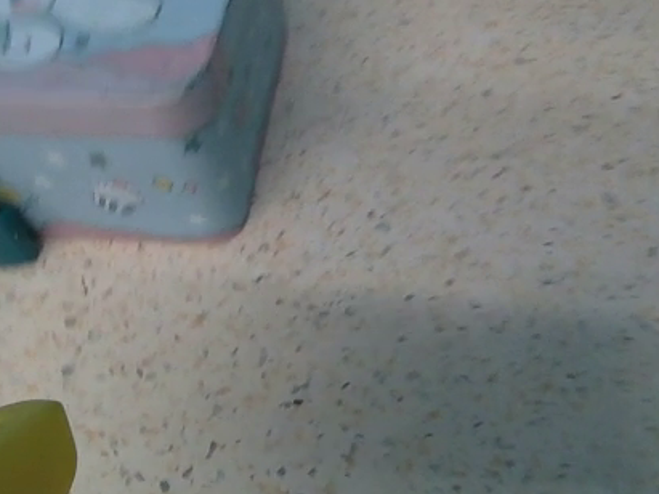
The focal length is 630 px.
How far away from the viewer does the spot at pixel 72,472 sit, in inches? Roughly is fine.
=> 4 inches
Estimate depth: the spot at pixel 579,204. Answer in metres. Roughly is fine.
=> 0.23 metres
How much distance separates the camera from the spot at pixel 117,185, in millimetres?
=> 204 millimetres
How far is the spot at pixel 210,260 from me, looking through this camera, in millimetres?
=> 225 millimetres
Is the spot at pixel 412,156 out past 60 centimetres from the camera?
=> no
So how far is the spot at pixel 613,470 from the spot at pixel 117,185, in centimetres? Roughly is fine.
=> 17 centimetres
